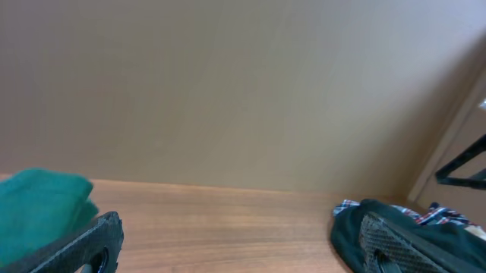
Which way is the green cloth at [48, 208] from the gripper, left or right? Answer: left
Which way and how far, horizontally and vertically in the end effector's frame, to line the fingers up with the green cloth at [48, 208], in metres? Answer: 0.285 metres left, 0.178 metres down
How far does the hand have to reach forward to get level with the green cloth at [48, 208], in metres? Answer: 0.203 metres
